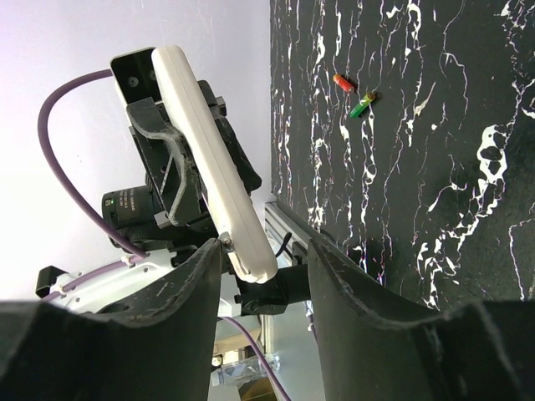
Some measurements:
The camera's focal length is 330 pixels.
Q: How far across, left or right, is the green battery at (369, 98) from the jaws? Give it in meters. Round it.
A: 0.12 m to the right.
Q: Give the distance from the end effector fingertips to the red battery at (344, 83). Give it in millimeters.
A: 334 mm.
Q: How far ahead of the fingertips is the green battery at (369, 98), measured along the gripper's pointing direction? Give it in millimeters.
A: 252 mm.
